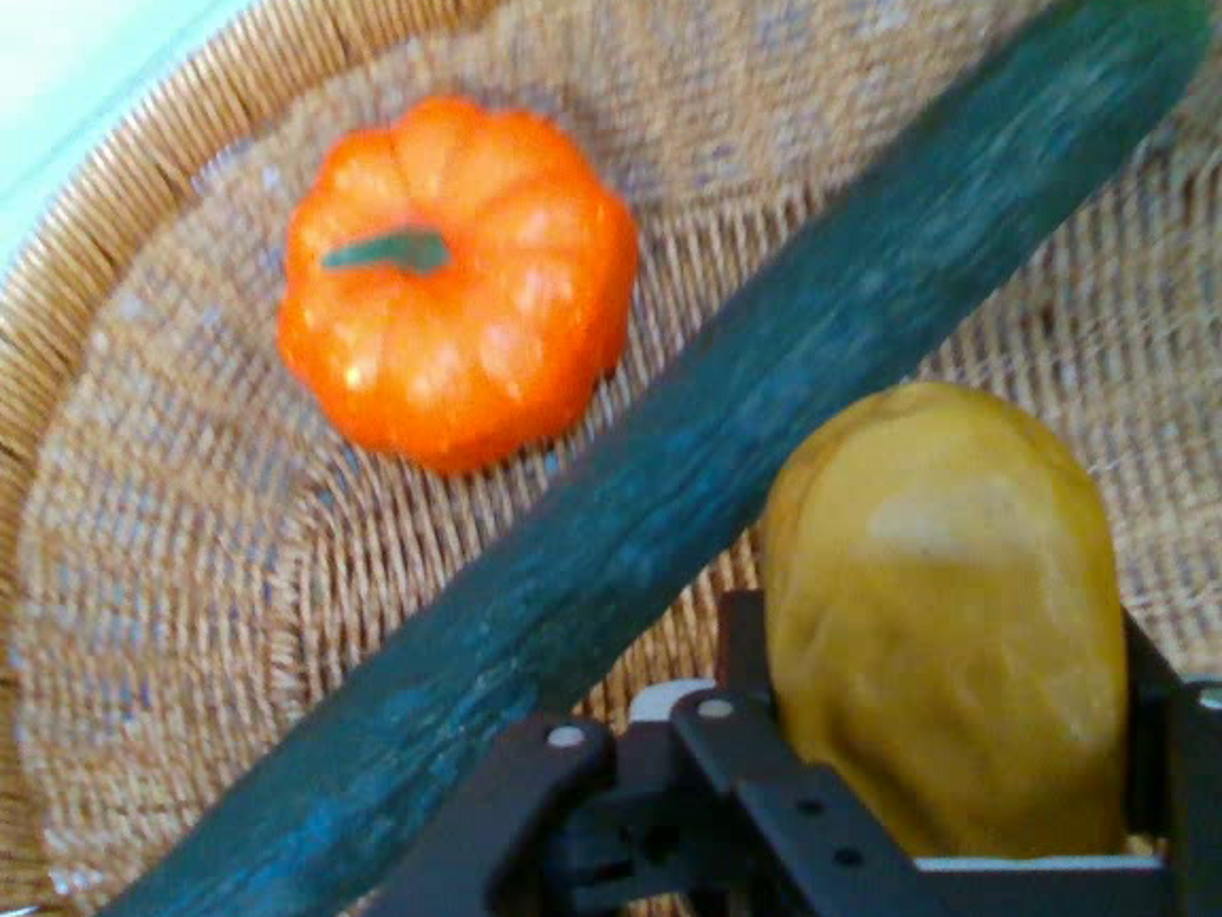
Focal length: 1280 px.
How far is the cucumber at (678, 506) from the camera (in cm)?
25.9
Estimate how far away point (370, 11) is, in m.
0.30
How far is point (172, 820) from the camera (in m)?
0.29
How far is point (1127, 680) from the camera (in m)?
0.15
